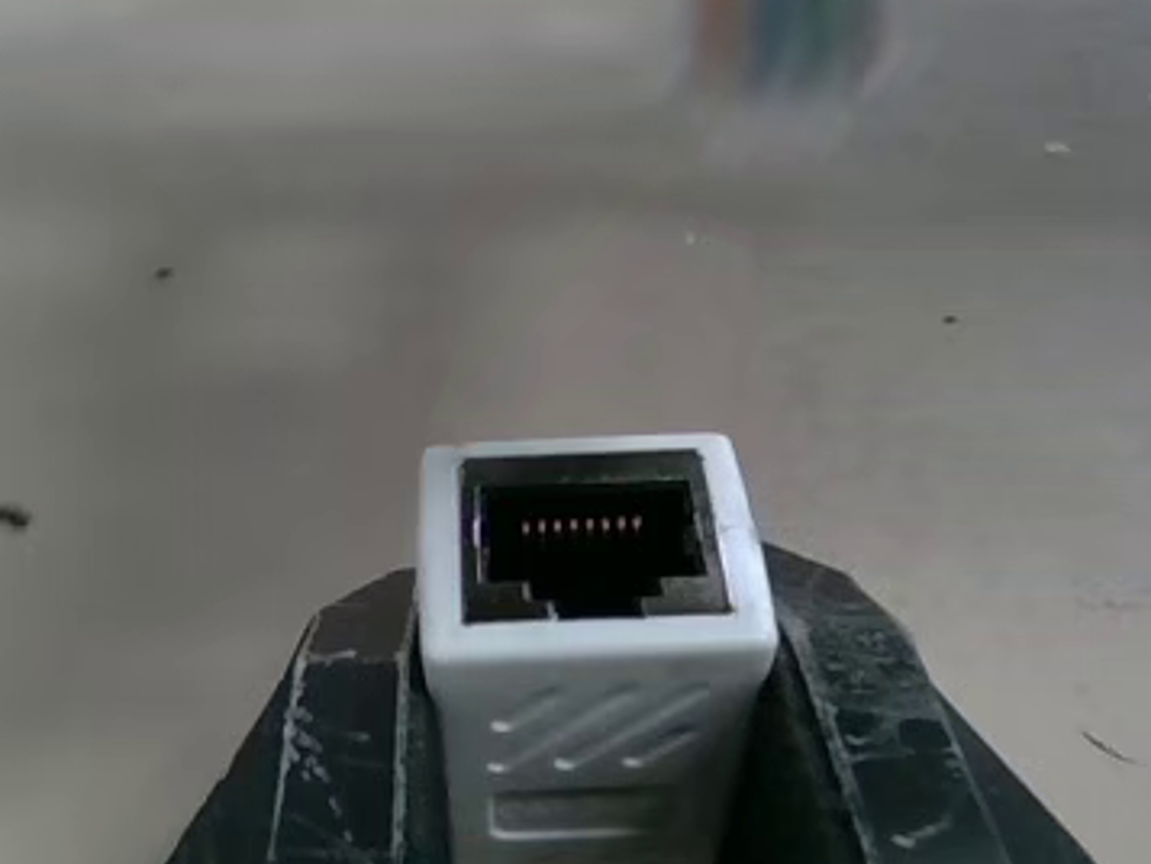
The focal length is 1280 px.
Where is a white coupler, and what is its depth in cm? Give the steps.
Location: (588, 672)
Edge pixels: (429, 688), (764, 677)
Size in the image = √((764 − 429)² + (688 − 677)²) = 335 px
Physical size ≈ 2.0 cm
Distance from the camera = focal length × physical size ÷ size in the image = 1280 × 2.0 ÷ 335 = 7.6 cm
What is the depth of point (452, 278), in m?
0.14
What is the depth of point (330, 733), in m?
0.07
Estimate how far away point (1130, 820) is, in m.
0.10
